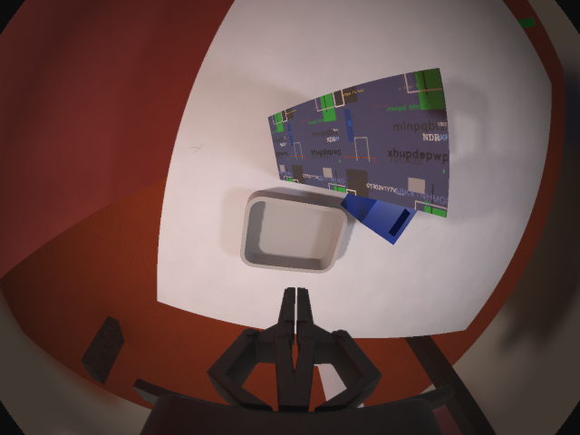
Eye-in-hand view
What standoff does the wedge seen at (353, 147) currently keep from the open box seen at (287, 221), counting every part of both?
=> approx. 16 mm
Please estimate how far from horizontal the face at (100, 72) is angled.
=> approx. 90°
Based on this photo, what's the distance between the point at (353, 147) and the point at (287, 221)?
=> approx. 153 mm
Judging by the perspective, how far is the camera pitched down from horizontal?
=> approx. 69°
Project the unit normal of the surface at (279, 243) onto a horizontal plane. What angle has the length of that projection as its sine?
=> approx. 0°
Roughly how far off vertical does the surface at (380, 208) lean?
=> approx. 90°
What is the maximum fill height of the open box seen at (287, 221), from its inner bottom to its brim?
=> approx. 26 mm
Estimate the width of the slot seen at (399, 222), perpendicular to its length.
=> approx. 12 mm
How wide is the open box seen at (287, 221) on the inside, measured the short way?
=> approx. 81 mm
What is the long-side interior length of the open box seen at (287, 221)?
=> approx. 113 mm
